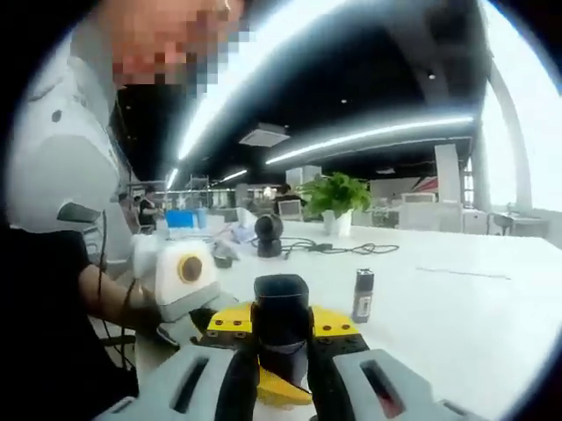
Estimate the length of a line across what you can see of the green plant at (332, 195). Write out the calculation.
True span ≈ 29.1 cm
Edges: (308, 202), (366, 187)
Span in the image = sqrt((366 - 308)^2 + (202 - 187)^2) = 60 px
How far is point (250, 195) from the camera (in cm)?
549.9
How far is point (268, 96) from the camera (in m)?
2.57
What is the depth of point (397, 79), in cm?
179.0
